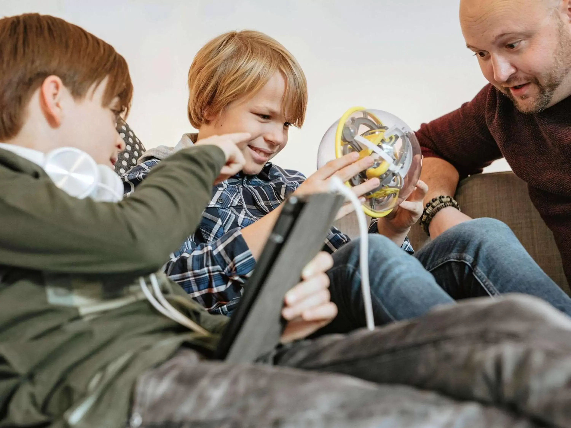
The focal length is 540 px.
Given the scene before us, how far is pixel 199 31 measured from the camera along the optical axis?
2254mm

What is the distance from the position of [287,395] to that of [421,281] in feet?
1.24

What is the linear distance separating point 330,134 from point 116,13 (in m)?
1.58

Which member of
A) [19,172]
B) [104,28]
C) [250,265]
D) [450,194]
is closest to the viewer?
[19,172]

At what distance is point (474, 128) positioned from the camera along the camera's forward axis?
155 cm

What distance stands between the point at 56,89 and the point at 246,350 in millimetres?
461

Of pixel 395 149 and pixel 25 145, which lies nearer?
pixel 25 145

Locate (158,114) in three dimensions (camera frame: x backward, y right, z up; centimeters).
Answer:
(-231, -54, 43)

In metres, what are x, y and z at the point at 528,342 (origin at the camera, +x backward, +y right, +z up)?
(-0.46, 0.21, -0.11)

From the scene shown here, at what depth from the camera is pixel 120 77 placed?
0.85 metres

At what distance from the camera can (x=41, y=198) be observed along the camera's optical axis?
0.61 meters

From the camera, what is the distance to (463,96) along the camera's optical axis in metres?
2.23

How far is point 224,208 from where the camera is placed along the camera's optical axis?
4.04 ft

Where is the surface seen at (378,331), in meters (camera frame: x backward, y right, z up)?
(-0.60, 0.10, -0.13)

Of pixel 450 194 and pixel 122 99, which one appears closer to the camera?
pixel 122 99

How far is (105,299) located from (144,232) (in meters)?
0.14

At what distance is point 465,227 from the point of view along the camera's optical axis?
103 cm

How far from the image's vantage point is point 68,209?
61 cm

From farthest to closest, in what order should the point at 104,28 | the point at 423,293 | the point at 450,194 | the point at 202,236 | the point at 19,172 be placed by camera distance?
the point at 104,28
the point at 450,194
the point at 202,236
the point at 423,293
the point at 19,172

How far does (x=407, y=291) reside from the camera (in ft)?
2.63

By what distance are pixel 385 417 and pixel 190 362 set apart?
0.81ft

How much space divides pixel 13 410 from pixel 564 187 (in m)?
1.24

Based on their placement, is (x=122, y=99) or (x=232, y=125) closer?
(x=122, y=99)
